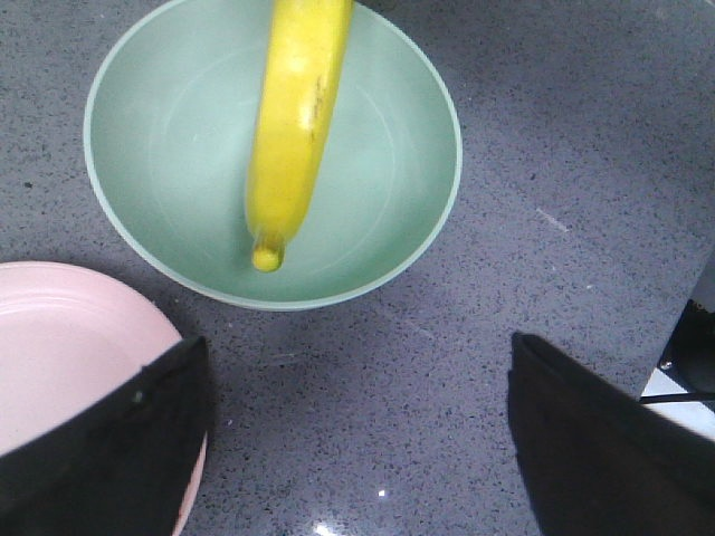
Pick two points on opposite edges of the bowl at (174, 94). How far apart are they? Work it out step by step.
Actual size: about 19.3 cm
Opposite edges: (85, 155), (460, 155)
Size in pixels = 460 - 85 = 375 px
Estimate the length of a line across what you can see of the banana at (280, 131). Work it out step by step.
Actual size: about 4.1 cm
Opposite edges: (255, 127), (325, 138)
Size in pixels = sqrt((325 - 255)^2 + (138 - 127)^2) = 71 px
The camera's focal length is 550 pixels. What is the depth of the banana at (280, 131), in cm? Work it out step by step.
Distance from the camera = focal length * actual size / size in pixels = 550 * 4.1 / 71 = 31.8 cm
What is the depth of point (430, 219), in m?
0.300
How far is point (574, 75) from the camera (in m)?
0.471
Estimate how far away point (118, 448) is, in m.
0.073
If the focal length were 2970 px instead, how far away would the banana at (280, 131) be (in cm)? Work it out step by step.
Distance from the camera = focal length * actual size / size in pixels = 2970 * 4.1 / 71 = 171.5 cm
